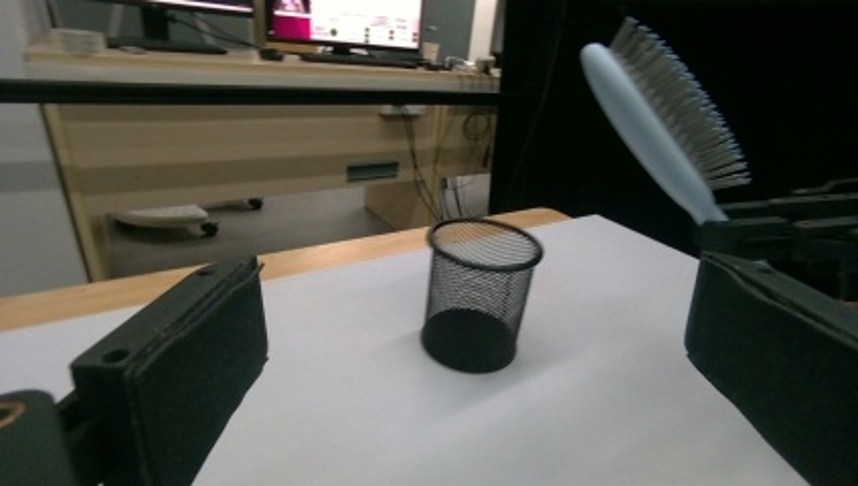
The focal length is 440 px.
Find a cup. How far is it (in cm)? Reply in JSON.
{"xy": [472, 290], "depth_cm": 31.4}
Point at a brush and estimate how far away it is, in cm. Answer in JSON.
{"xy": [656, 106], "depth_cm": 23.6}
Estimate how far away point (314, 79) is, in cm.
134.7
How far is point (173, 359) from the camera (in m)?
0.06
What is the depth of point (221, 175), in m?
1.37
